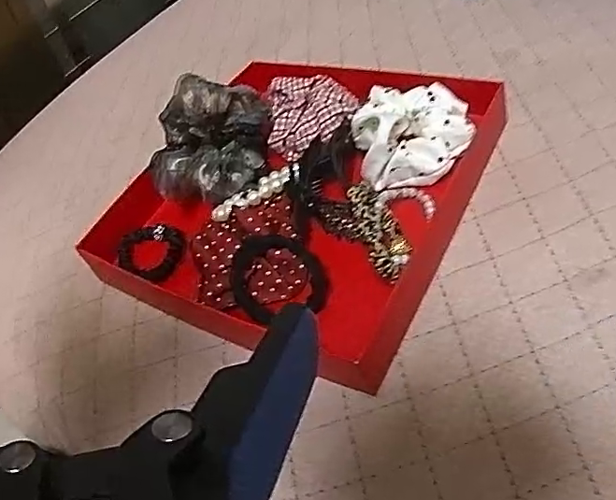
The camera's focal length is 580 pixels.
distance from camera to pixel (x=398, y=92) (centimeters)	43.0
pixel (x=192, y=432) / pixel (x=553, y=7) distance (centimeters)	54.3
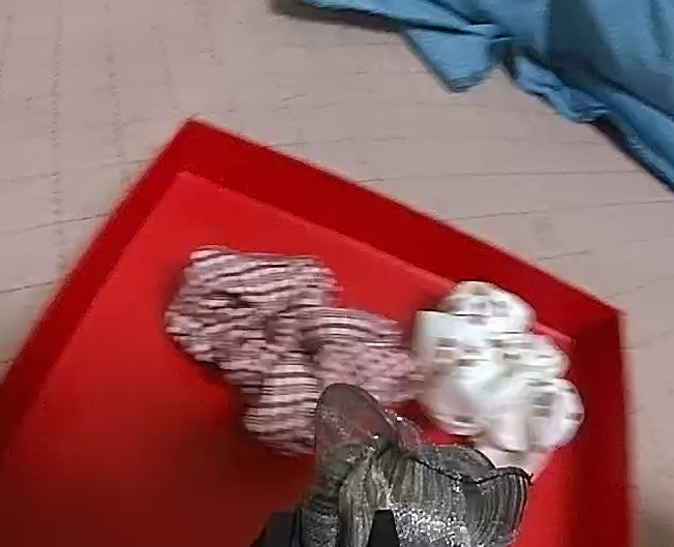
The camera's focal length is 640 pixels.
distance from camera to pixel (x=117, y=100) (centimeters)	34.1
pixel (x=486, y=49) / pixel (x=132, y=483) distance (centimeters)	41.7
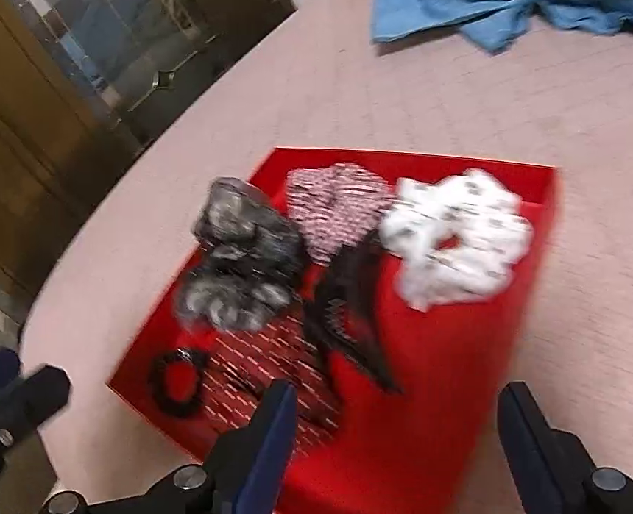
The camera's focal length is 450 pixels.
distance from camera to pixel (x=249, y=373) (centimeters)	24.1
pixel (x=355, y=89) / pixel (x=567, y=292) distance (centimeters)	33.1
